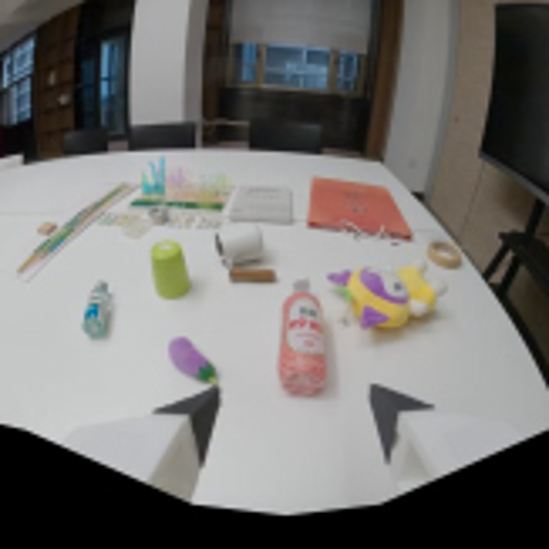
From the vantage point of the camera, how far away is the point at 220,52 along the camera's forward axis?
350.4cm

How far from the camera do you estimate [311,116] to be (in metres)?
4.365

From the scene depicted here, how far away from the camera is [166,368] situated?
40.7cm

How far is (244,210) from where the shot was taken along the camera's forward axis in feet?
2.623

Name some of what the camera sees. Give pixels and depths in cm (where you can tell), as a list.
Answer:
- orange folder (358,207): 86.3 cm
- long stick (72,230): 69.4 cm
- tape ring (446,254)
- white roll (240,244): 57.6 cm
- white tabletop (11,234)
- red-pink bottle (304,338): 38.9 cm

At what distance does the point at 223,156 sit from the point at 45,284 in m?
1.006

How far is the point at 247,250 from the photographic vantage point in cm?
58.5

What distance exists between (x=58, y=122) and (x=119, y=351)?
5992 millimetres

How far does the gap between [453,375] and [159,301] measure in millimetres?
531

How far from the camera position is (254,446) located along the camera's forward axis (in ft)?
1.058

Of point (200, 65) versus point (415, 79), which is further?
point (200, 65)

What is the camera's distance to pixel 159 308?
50.4cm

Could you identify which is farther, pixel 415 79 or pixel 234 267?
pixel 415 79

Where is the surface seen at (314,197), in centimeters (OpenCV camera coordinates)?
(12.6, -24.3, 89.7)

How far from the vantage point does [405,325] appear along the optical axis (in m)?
0.500

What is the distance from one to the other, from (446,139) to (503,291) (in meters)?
1.769

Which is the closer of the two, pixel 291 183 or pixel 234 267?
pixel 234 267

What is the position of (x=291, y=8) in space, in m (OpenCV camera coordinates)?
(0.211, -4.125, 3.141)
